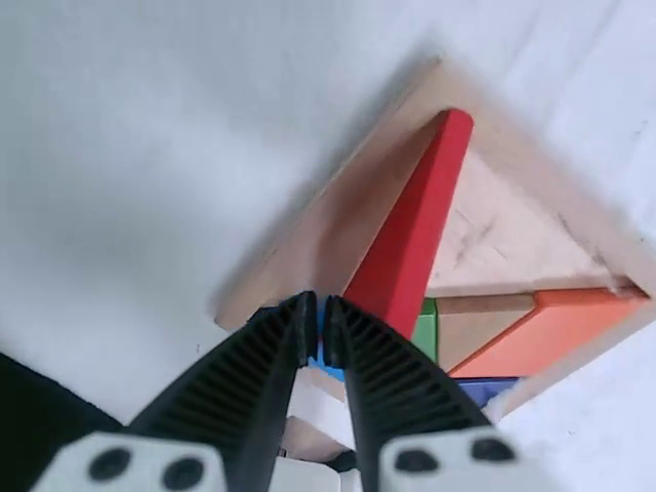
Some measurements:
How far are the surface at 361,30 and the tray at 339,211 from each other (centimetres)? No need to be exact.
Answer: My estimate is 5cm.
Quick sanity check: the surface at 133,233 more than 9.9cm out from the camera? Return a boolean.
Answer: True
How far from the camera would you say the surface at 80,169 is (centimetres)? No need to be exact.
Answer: Somewhere near 15cm.
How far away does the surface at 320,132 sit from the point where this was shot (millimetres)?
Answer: Roughly 141mm.
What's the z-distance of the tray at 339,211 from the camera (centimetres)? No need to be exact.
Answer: About 15cm.
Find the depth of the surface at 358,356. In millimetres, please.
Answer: The surface at 358,356 sits about 101mm away.
